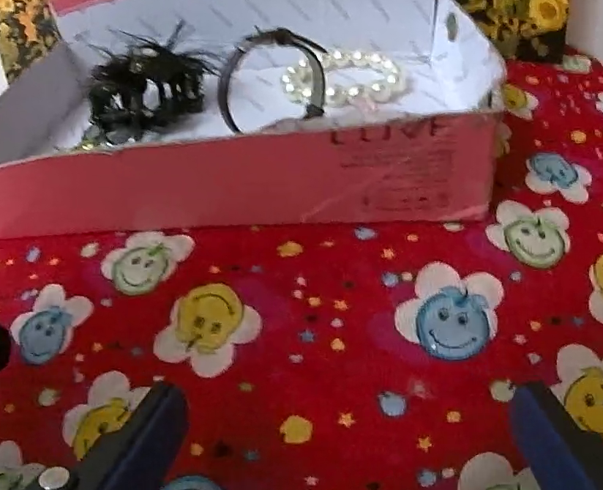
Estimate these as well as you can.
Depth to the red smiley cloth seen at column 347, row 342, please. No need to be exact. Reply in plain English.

Maybe 146 mm.

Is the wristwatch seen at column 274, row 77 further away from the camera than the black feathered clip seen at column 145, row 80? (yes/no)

Yes

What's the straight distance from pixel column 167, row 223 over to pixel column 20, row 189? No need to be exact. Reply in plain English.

They're about 76 mm apart.

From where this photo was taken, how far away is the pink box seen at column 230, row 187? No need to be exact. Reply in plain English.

Close to 172 mm.

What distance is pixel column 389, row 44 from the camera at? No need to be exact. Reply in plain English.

280 mm or so.

